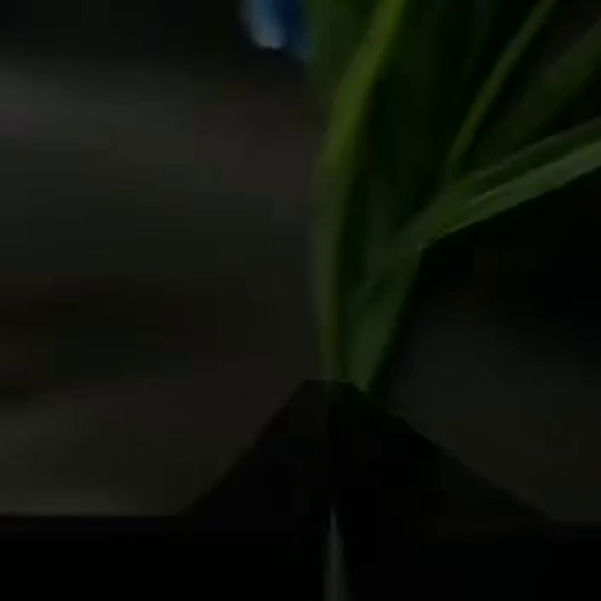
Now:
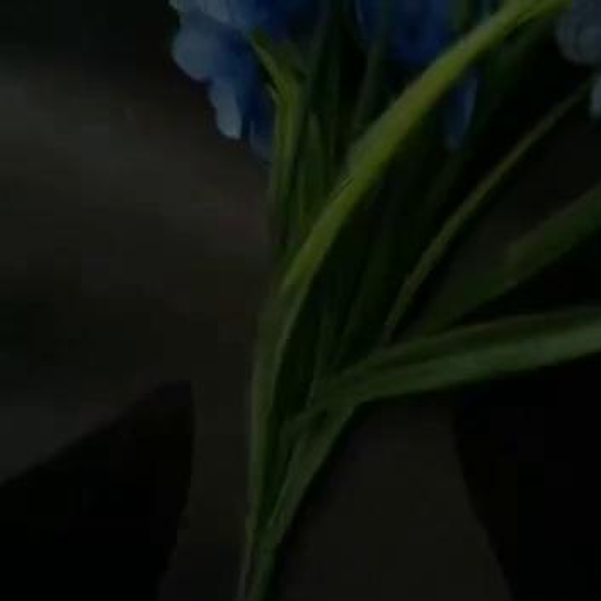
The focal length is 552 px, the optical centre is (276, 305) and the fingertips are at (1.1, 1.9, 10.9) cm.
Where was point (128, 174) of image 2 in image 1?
[188, 147]
